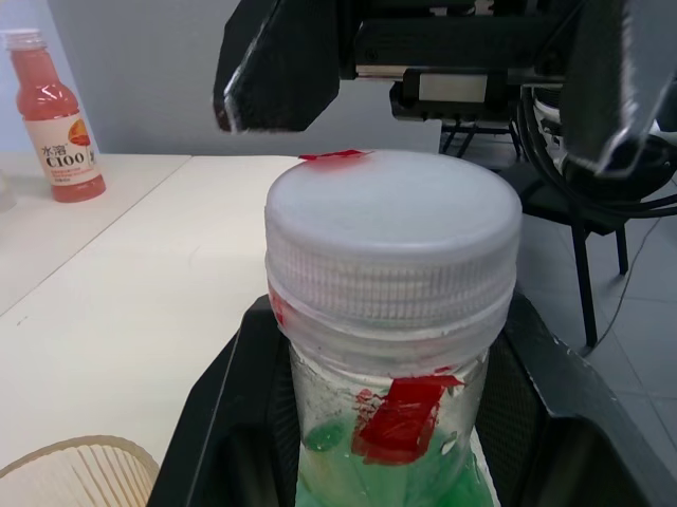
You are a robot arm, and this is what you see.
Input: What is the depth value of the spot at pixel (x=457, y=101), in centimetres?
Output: 10.8
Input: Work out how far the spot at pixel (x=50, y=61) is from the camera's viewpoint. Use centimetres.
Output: 47.5
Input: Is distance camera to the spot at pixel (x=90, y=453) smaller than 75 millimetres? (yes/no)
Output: No
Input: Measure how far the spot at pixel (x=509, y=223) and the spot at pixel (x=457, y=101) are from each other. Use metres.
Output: 0.064
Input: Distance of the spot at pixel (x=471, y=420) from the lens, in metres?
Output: 0.067
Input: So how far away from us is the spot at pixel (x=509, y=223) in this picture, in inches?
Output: 2.2
